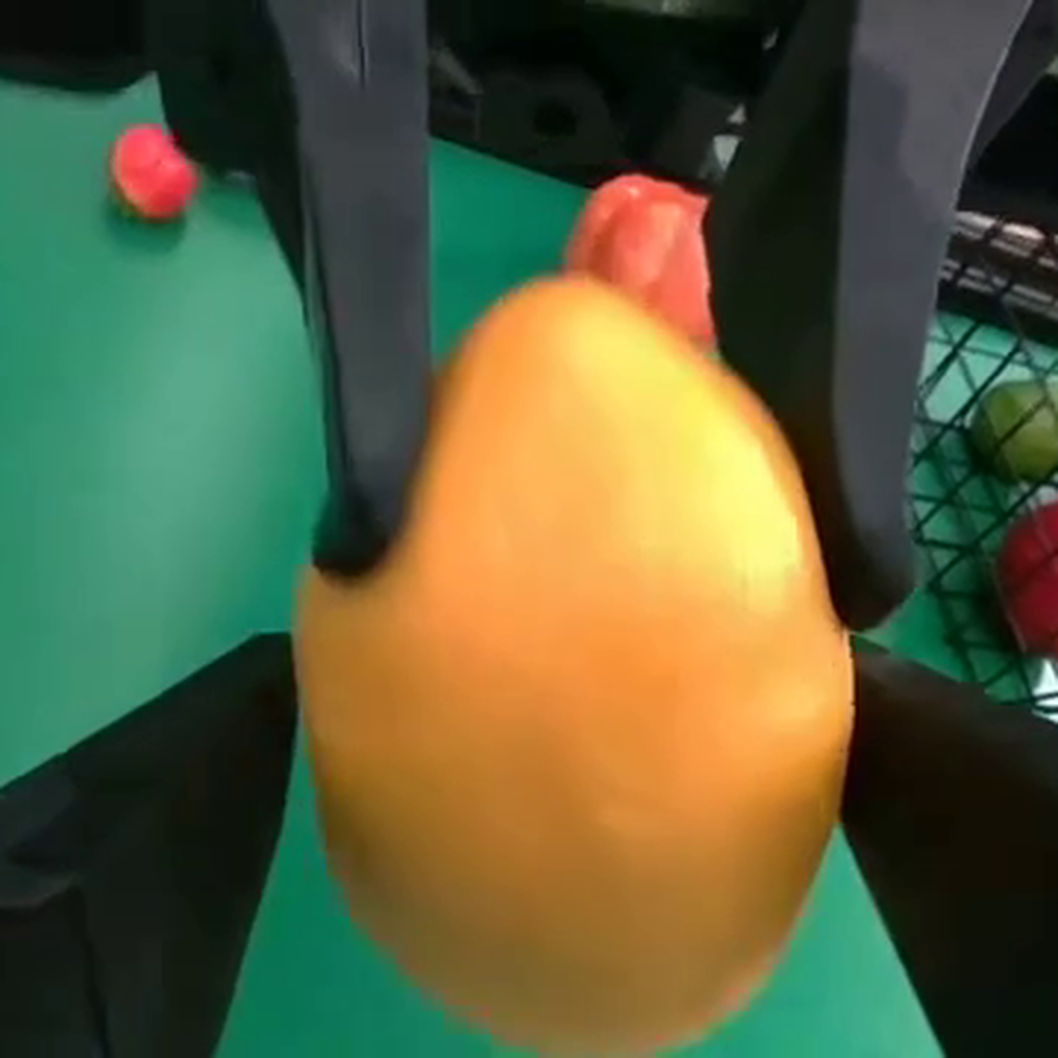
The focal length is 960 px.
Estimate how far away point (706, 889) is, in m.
0.082
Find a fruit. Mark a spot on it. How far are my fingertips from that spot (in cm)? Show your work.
Where the fingertips would meet: at (577, 686), depth: about 10.9 cm
Fruit: at (562, 706), depth: about 7.8 cm
Forward = object depth - fingertip depth = 7.8 - 10.9 = -3.1 cm
Right of the fingertips: about -0.4 cm
Down from the fingertips: about -0.4 cm
Distance = sqrt(forward^2 + right^2 + down^2) = sqrt((-3.1)^2 + (-0.4)^2 + (-0.4)^2) = 3.2 cm
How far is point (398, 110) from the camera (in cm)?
8.2
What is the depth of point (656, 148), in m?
0.466
